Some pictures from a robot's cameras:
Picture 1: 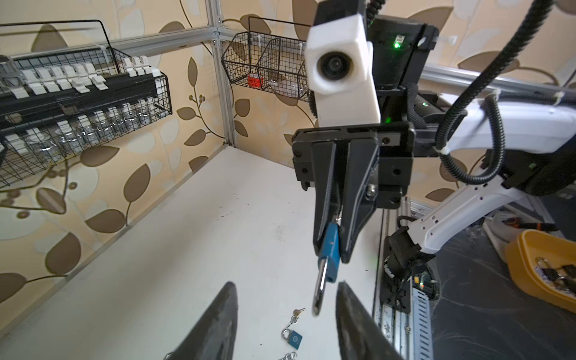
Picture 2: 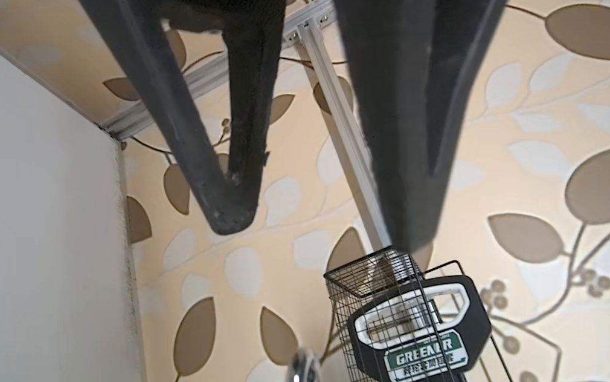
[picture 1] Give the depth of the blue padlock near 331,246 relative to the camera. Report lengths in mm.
about 120 mm
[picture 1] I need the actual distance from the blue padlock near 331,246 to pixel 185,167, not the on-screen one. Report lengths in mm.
about 793 mm
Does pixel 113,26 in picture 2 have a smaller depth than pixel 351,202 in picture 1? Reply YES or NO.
YES
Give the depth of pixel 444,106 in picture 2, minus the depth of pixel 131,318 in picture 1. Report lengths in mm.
-356 mm
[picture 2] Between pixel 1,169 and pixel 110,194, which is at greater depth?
pixel 110,194
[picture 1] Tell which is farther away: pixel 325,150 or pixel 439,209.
pixel 439,209
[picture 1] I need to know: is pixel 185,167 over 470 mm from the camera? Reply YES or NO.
YES
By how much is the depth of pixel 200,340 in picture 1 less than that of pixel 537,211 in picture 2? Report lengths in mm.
487 mm
